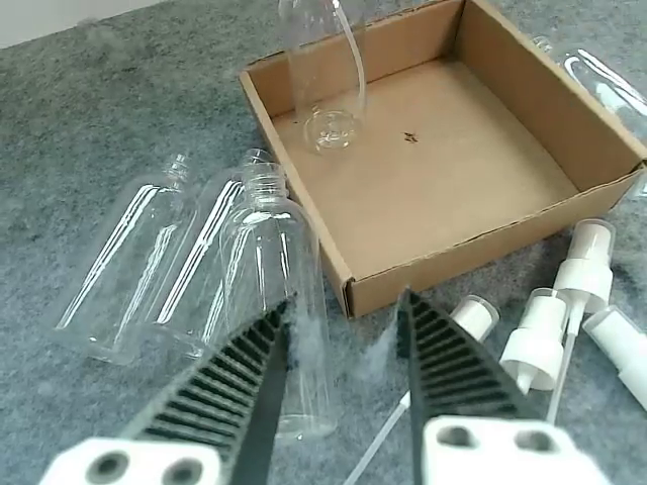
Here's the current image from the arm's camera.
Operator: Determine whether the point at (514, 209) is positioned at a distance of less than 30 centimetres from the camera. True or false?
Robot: true
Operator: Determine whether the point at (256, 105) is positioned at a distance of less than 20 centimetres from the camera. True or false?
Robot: false
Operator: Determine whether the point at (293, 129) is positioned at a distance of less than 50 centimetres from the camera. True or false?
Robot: true
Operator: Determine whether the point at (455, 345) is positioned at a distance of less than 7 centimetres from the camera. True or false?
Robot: false
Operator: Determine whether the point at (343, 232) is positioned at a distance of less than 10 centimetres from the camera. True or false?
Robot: false
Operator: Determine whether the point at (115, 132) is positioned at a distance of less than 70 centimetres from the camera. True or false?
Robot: true
